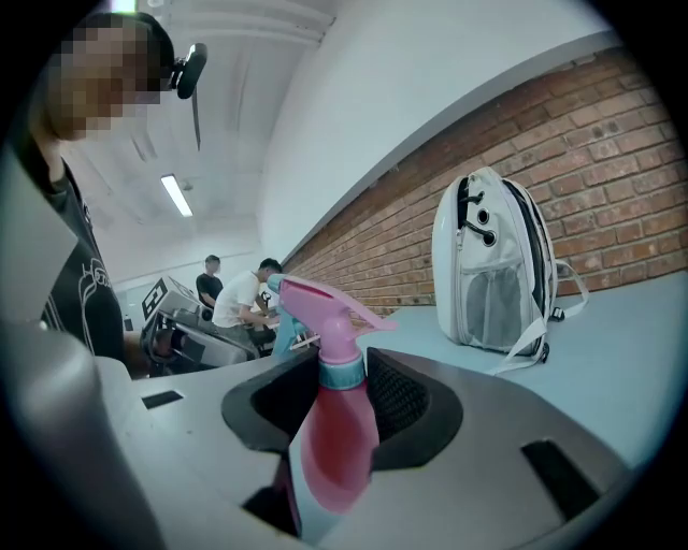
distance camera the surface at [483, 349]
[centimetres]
28.7

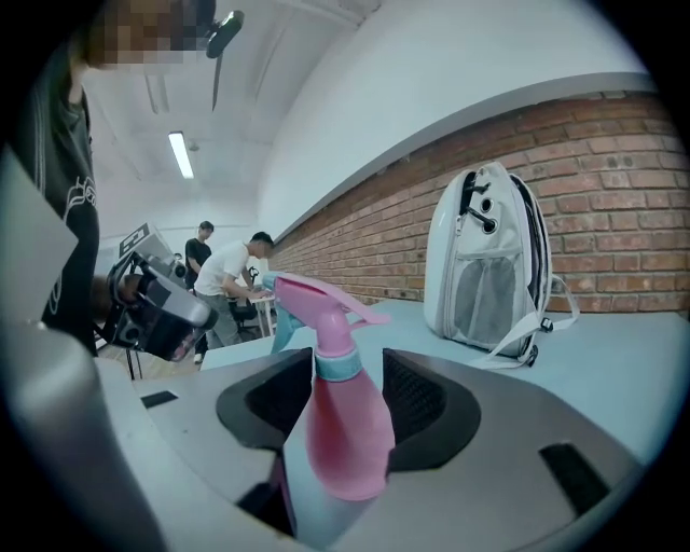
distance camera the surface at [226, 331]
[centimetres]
122.9

